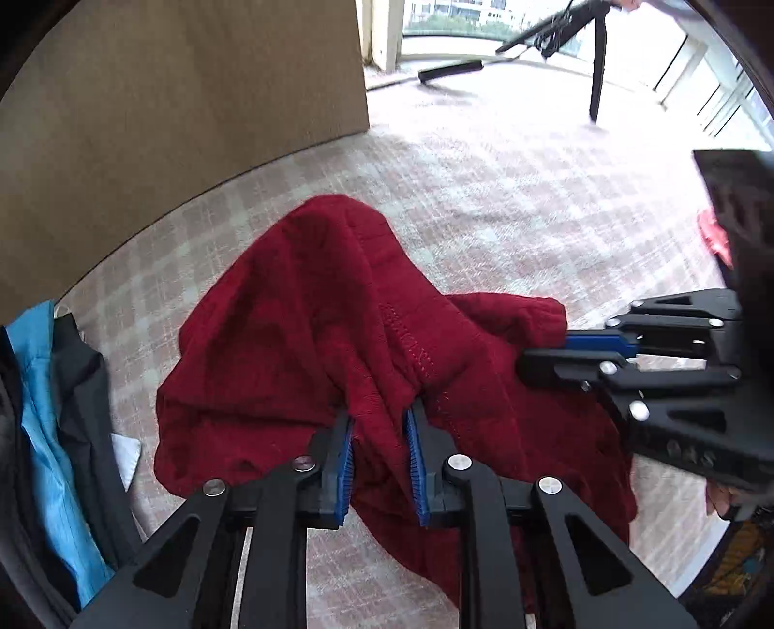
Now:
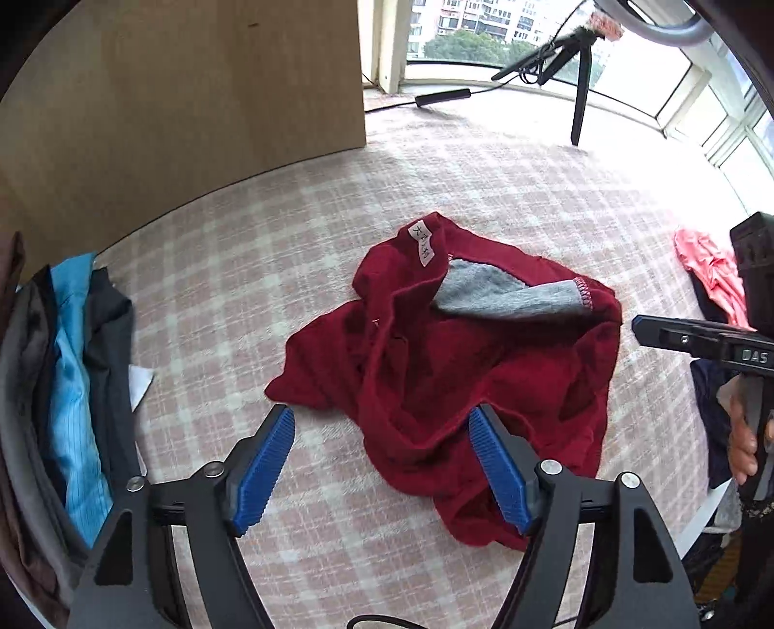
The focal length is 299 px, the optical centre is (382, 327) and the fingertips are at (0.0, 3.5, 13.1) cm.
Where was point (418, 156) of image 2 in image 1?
[435, 139]
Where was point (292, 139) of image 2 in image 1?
[277, 130]
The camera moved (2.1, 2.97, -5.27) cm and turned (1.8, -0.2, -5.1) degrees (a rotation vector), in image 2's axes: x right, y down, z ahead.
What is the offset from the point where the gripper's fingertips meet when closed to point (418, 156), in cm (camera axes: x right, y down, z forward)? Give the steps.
Match in image 1: (435, 139)
Lens distortion: too large to triangulate
Depth by eye ≈ 26.4 cm
Right of the camera ≈ 3.6 cm
Down from the camera ≈ -17.3 cm
Offset = (right, down, depth) - fingertips = (3.6, -17.3, 26.4) - (0.0, 3.5, 13.1) = (3.6, -20.8, 13.3) cm
Would the fingertips close on that exact spot? no
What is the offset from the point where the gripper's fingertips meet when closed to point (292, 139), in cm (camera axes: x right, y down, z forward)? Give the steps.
Match in image 1: (277, 130)
Lens distortion: too large to triangulate
Depth by eye ≈ 22.9 cm
Right of the camera ≈ -8.4 cm
Down from the camera ≈ -17.5 cm
Offset = (right, down, depth) - fingertips = (-8.4, -17.5, 22.9) - (0.0, 3.5, 13.1) = (-8.4, -21.0, 9.8) cm
Would the fingertips close on that exact spot? no
